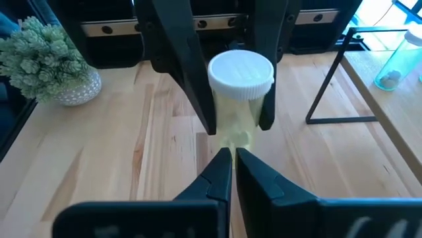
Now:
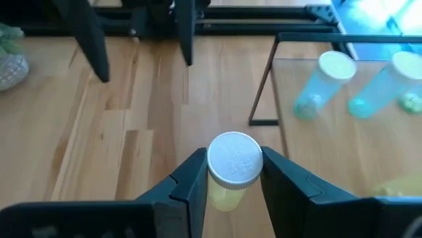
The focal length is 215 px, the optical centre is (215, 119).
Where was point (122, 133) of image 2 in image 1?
[192, 135]
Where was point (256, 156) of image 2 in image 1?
moved
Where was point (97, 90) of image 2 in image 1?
[162, 100]
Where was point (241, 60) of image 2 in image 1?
[285, 72]
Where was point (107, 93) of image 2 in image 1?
[172, 103]
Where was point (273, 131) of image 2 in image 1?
[330, 127]
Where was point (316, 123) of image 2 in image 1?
[399, 92]
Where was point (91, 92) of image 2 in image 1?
[157, 102]
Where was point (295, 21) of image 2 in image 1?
hidden
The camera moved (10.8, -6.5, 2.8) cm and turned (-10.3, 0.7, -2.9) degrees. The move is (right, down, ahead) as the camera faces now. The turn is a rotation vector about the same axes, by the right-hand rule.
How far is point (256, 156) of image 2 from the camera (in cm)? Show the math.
Same point in image 1: it moved, so can't triangulate
Estimated depth ≈ 9.8 cm
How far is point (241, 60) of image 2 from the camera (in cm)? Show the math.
Same point in image 1: (285, 72)
Lens distortion: small
Without the rotation = (285, 72) rotated by (10.3, -0.7, 2.9) degrees = (289, 34)
Disparity in x = 289 - 241 = 48 px
Pixels from centre = 289 - 215 = 74 px
Depth = (focal length * move right - pixels from centre * move ahead) / disparity = (215 * 10.8 - 74 * 2.8) / 48 = (2322 - 207.2) / 48 = 2114.8 / 48 = 44.1 cm
